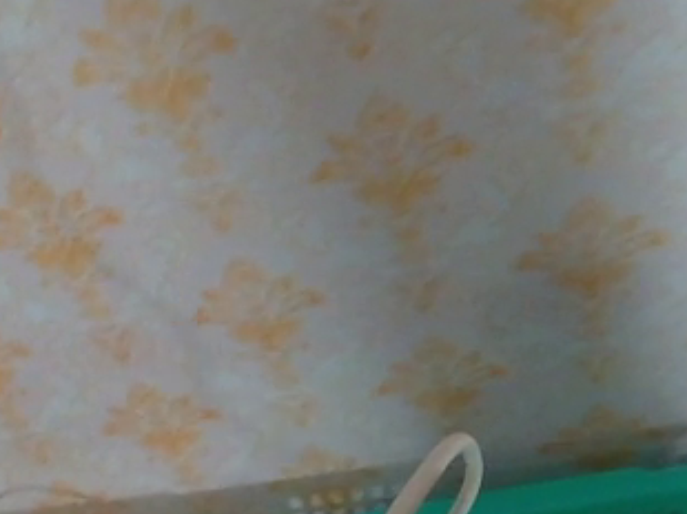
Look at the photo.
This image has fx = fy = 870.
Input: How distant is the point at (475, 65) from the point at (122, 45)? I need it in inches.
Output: 5
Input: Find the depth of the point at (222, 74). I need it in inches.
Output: 12
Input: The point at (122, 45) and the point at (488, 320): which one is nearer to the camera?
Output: point at (122, 45)
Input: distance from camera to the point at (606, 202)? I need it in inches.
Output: 14
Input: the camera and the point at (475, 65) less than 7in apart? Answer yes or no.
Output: no
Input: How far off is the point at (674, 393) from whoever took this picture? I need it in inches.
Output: 16
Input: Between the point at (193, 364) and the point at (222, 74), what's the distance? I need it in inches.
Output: 6
